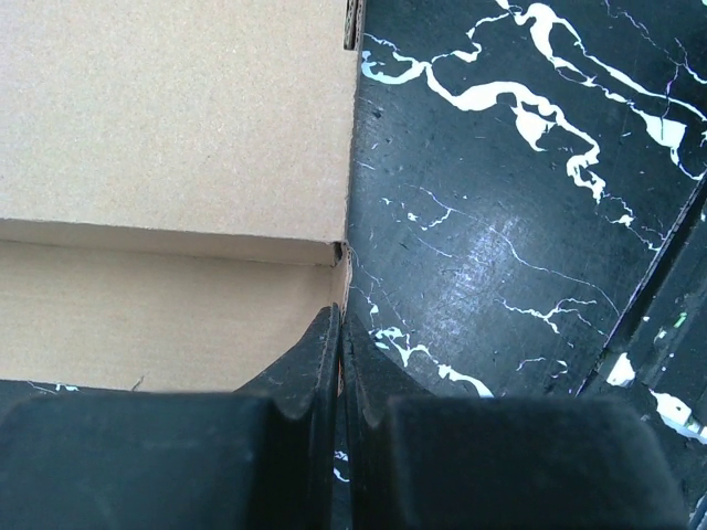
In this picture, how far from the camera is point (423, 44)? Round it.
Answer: 20cm
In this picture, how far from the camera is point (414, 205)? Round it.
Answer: 19cm
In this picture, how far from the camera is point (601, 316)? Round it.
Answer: 19cm
